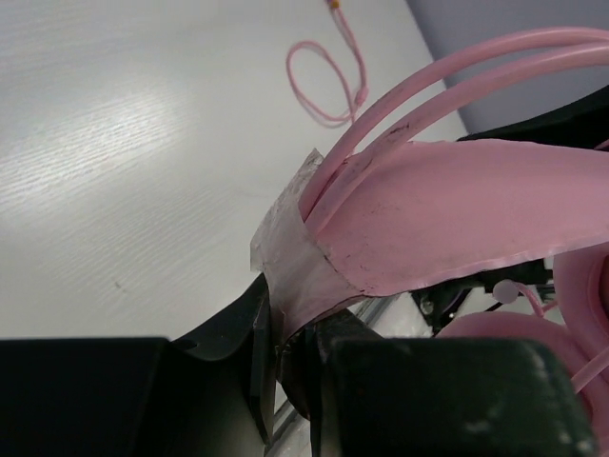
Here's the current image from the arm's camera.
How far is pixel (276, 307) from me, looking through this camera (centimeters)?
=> The depth is 10 cm.
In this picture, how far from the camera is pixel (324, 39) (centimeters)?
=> I'd say 52 cm.
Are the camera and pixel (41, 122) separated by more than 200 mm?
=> yes
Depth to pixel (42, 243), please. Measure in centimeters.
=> Roughly 28 cm.
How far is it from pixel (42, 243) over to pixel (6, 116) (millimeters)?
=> approx 100 mm
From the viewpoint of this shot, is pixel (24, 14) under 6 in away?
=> no
